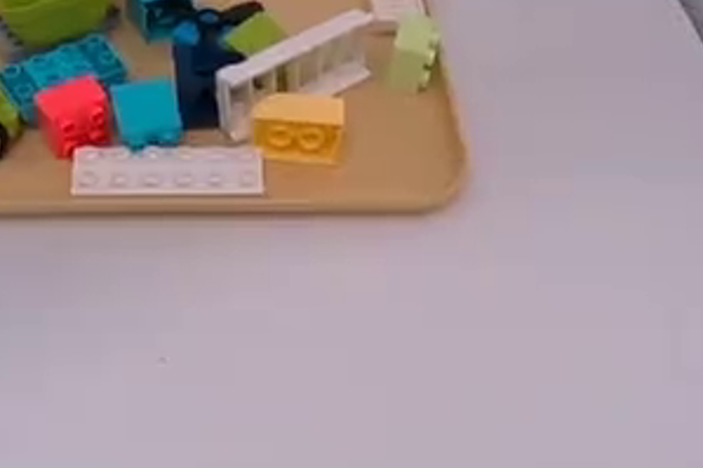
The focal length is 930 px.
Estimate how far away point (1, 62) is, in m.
0.520
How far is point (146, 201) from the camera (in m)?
0.460
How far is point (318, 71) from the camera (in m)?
0.520
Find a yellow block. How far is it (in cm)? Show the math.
Position in the image: (297, 128)
Opposite edges: (251, 124), (343, 131)
Span in the image = √((343 − 251)² + (131 − 124)²) = 92 px
Actual span ≈ 4.8 cm
Depth = focal length × actual span ÷ span in the image = 930 × 4.8 ÷ 92 = 48.5 cm
